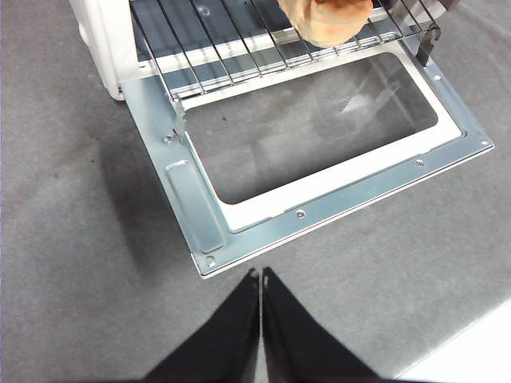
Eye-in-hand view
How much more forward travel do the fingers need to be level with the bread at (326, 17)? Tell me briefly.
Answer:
Close to 172 millimetres.
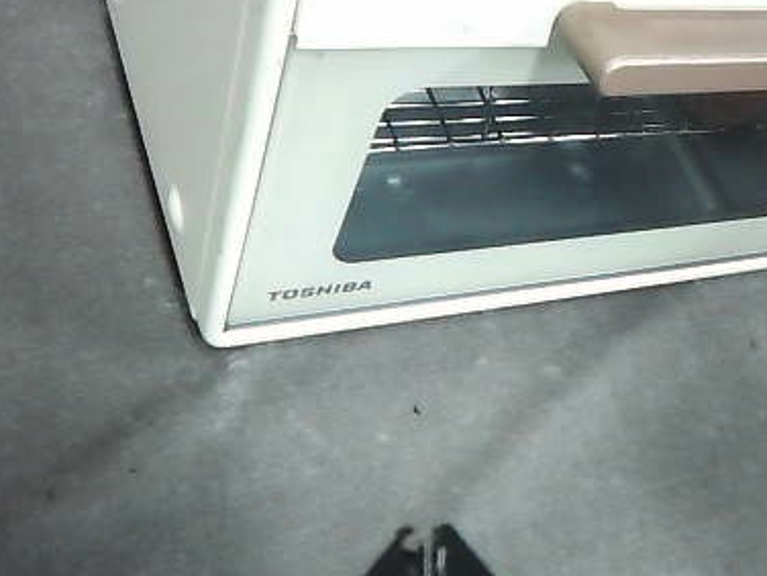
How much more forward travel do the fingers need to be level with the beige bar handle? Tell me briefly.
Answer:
Close to 163 millimetres.
